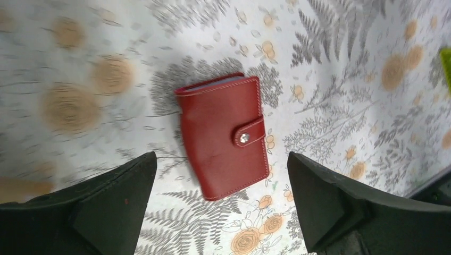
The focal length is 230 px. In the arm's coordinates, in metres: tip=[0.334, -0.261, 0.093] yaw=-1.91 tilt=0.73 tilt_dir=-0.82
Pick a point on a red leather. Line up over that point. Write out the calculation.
Red leather: at (221, 115)
Going straight down, the gripper lands at: (201, 138)
Offset right in the picture ≈ 0.019 m
Offset up in the picture ≈ 0.019 m
Picture right, in the arm's axes = (cos(yaw), sin(yaw)) = (cos(-1.91), sin(-1.91)) = (-0.333, -0.943)
Picture up, in the arm's axes = (-sin(yaw), cos(yaw)) = (0.943, -0.333)
Move = offset right · picture right + offset up · picture up = 0.019 · (-0.333, -0.943) + 0.019 · (0.943, -0.333) = (0.012, -0.024) m
Target = tip + move = (0.334, -0.261) + (0.012, -0.024) = (0.346, -0.285) m
Distance to move = √(0.012² + (-0.024)²) = 0.027 m
Lined up already (within 0.02 m)? 0.027 ≥ 0.02, so no
